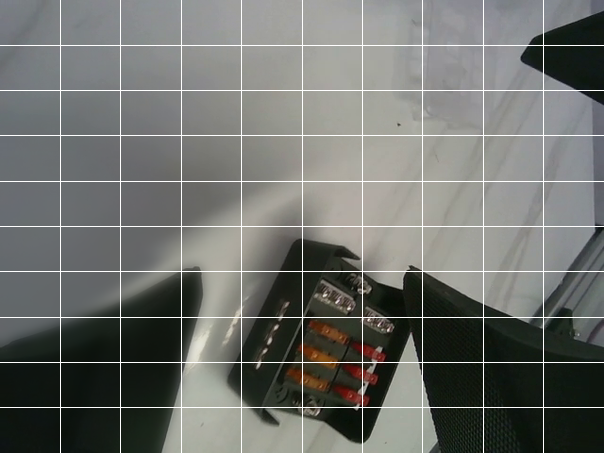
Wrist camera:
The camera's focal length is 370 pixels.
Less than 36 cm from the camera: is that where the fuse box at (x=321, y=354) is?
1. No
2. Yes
2
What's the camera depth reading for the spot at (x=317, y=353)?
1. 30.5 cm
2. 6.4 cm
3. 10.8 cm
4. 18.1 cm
4
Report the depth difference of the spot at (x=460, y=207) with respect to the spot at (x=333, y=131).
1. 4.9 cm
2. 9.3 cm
2
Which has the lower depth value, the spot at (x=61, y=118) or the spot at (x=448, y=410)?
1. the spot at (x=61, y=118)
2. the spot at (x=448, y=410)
2
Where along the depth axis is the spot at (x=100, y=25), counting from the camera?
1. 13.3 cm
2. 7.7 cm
1
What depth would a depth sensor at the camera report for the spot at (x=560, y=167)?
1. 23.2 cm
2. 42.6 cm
2
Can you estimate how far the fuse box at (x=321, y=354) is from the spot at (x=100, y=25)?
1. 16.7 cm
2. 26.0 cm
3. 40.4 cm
1
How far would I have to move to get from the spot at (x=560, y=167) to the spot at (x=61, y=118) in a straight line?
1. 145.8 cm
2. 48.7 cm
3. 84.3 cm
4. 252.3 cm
2
